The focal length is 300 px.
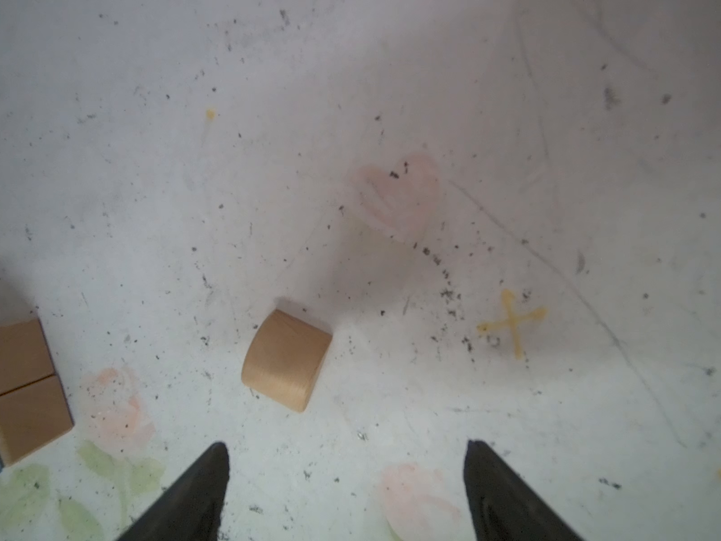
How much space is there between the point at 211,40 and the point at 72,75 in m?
0.070

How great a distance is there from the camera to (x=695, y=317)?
11.6 cm

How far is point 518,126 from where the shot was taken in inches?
4.63

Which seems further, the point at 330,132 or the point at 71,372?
the point at 71,372

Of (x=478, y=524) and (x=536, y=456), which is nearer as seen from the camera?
(x=478, y=524)

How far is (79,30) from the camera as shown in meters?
0.134

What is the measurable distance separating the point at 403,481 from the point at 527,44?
6.74 inches

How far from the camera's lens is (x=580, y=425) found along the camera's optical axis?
124 mm

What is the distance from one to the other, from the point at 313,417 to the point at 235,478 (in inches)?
2.12

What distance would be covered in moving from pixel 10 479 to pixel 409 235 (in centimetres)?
26.5

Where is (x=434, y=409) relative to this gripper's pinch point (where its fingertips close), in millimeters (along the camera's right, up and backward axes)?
(37, -1, -39)

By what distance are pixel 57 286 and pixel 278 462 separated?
0.462 ft

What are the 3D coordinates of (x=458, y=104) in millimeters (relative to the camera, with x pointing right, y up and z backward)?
(36, 58, -119)

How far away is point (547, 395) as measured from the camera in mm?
125

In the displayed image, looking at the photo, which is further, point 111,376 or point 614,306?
point 111,376

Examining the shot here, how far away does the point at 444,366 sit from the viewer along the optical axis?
128mm

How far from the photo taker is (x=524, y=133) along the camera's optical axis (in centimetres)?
11.8

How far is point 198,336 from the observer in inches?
5.55

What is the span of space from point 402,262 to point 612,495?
0.125 meters

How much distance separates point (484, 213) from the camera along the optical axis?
0.121 metres

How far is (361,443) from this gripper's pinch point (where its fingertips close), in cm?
4.9

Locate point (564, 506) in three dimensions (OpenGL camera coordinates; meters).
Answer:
(0.086, -0.094, -0.128)

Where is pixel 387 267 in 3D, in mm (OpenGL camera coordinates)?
(11, 1, -128)

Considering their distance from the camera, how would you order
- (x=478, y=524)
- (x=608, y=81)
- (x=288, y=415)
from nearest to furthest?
(x=478, y=524), (x=608, y=81), (x=288, y=415)

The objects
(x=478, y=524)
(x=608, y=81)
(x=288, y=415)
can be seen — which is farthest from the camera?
(x=288, y=415)

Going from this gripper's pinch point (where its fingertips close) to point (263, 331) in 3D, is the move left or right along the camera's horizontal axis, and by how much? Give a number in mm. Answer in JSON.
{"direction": "left", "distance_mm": 35}

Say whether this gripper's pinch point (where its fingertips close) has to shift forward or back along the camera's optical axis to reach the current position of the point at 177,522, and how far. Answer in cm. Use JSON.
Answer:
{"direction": "back", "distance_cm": 3.0}
